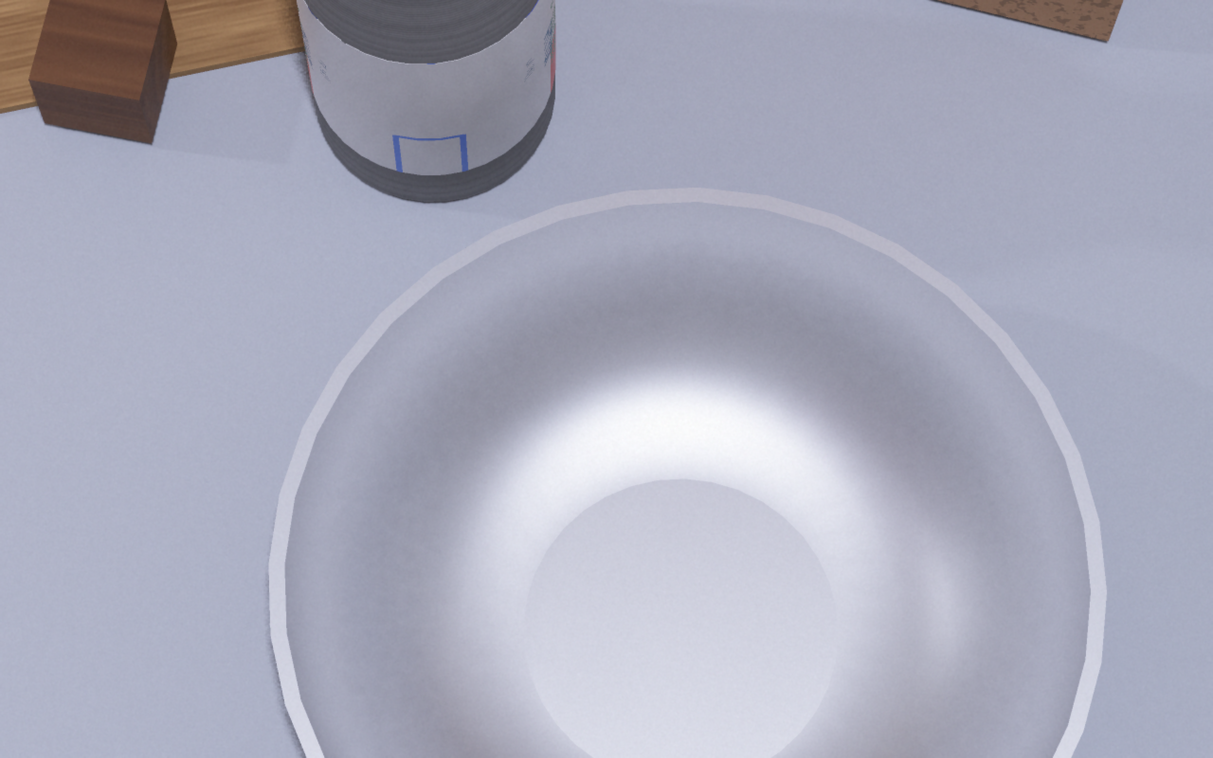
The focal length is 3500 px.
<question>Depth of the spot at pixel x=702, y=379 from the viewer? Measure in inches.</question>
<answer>27.7 inches</answer>
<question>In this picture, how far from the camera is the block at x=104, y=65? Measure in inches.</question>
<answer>27.8 inches</answer>
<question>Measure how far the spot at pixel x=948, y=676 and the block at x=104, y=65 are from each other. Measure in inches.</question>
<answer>8.2 inches</answer>
